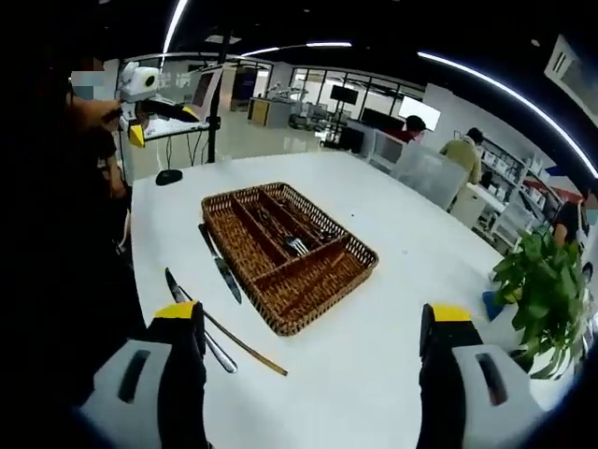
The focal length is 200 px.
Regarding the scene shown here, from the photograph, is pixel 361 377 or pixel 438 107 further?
pixel 438 107

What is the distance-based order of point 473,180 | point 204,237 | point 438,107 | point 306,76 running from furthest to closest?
point 306,76 → point 438,107 → point 473,180 → point 204,237

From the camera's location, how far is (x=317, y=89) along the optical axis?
5421 mm

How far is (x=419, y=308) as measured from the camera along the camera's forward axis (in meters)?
0.355

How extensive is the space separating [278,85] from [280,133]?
188.0cm

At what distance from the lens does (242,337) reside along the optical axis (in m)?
0.247

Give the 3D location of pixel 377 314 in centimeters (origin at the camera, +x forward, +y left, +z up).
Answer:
(33.1, -12.9, -18.6)

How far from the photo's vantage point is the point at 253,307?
29.5 cm

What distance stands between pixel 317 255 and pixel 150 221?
1.371 ft

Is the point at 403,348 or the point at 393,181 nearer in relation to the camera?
the point at 403,348

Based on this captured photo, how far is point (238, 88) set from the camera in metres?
5.213

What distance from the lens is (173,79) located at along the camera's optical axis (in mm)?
3562

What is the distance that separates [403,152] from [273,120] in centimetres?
455.6

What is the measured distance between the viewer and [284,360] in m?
0.232

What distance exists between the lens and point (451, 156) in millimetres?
1716

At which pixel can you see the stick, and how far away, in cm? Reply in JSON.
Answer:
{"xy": [245, 346], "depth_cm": 23.5}

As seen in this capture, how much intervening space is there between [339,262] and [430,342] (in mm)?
361

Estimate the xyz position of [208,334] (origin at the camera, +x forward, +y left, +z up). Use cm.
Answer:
(23.2, 15.5, -17.7)

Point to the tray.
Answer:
(288, 253)
